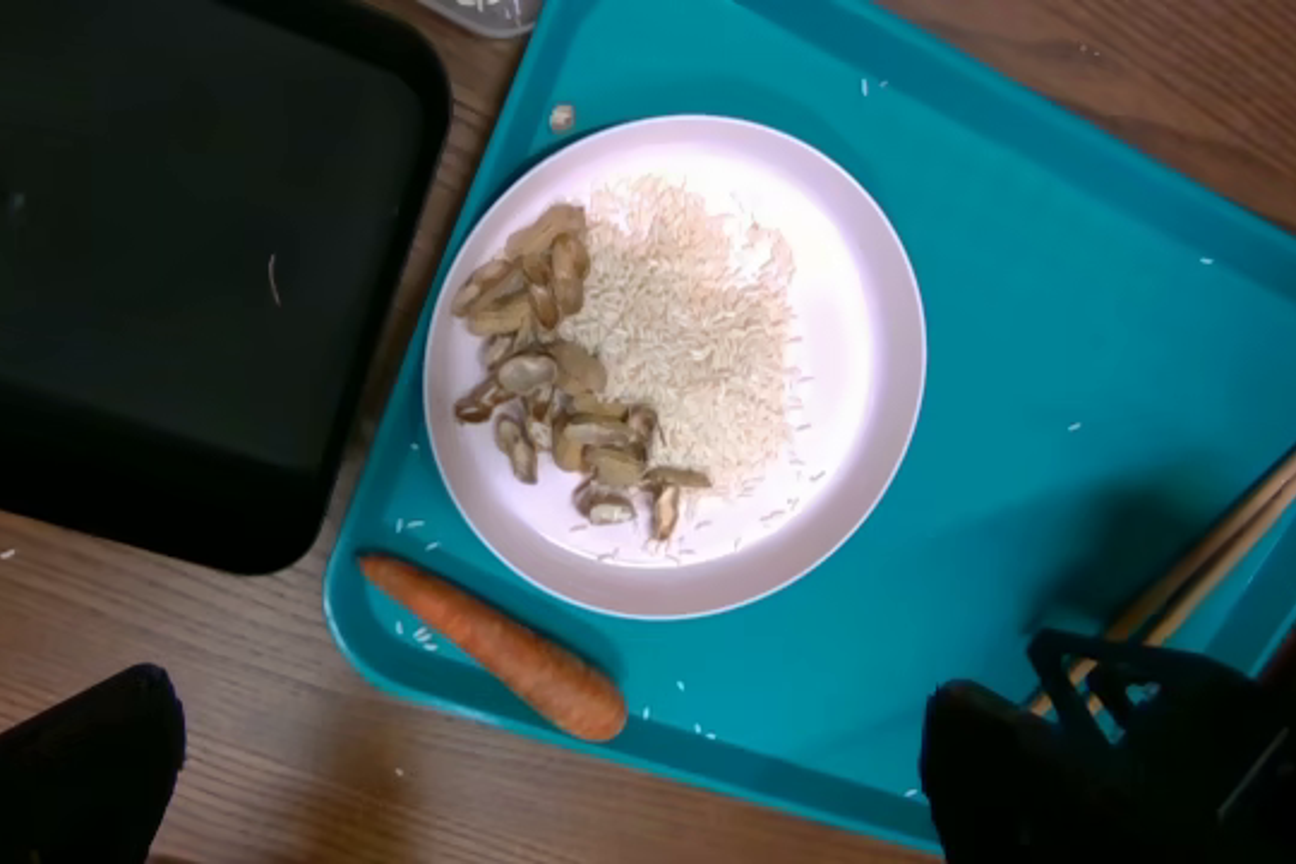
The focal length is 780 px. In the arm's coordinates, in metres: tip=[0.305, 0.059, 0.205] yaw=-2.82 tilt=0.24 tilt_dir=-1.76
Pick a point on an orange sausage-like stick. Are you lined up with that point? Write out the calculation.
Orange sausage-like stick: at (493, 646)
Going straight down, the gripper lands at: (487, 391)
Offset right in the image ≈ 0.000 m
Offset up in the image ≈ -0.098 m
Image right, in the arm's axes = (cos(yaw), sin(yaw)) = (cos(-2.82), sin(-2.82)) = (-0.949, -0.316)
Image up, in the arm's axes = (-sin(yaw), cos(yaw)) = (0.316, -0.949)
Move = offset right × image right + offset up × image up = 0.000 × (-0.949, -0.316) + (-0.098) × (0.316, -0.949) = (-0.031, 0.093) m
New position = tip + move = (0.305, 0.059) + (-0.031, 0.093) = (0.274, 0.152) m
Length of the move = √((-0.031)² + 0.093²) = 0.098 m
Lined up (within 0.02 m)? 0.098 ≥ 0.02, so no
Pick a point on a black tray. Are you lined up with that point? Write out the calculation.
Black tray: at (75, 241)
Going straight down, the gripper lands at: (487, 391)
Offset right in the image ≈ -0.141 m
Offset up in the image ≈ 0.053 m
Image right, in the arm's axes = (cos(yaw), sin(yaw)) = (cos(-2.82), sin(-2.82)) = (-0.949, -0.316)
Image up, in the arm's axes = (-sin(yaw), cos(yaw)) = (0.316, -0.949)
Move = offset right × image right + offset up × image up = -0.141 × (-0.949, -0.316) + 0.053 × (0.316, -0.949) = (0.151, -0.006) m
New position = tip + move = (0.305, 0.059) + (0.151, -0.006) = (0.456, 0.053) m
Length of the move = √(0.151² + (-0.006)²) = 0.151 m
Lined up (within 0.02 m)? 0.151 ≥ 0.02, so no
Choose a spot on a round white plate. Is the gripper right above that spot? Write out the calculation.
Round white plate: at (838, 361)
Going straight down, the gripper lands at: (487, 391)
Offset right in the image ≈ 0.136 m
Offset up in the image ≈ 0.010 m
Image right, in the arm's axes = (cos(yaw), sin(yaw)) = (cos(-2.82), sin(-2.82)) = (-0.949, -0.316)
Image up, in the arm's axes = (-sin(yaw), cos(yaw)) = (0.316, -0.949)
Move = offset right × image right + offset up × image up = 0.136 × (-0.949, -0.316) + 0.010 × (0.316, -0.949) = (-0.126, -0.052) m
New position = tip + move = (0.305, 0.059) + (-0.126, -0.052) = (0.179, 0.007) m
Length of the move = √((-0.126)² + (-0.052)²) = 0.136 m
Lined up (within 0.02 m)? 0.136 ≥ 0.02, so no
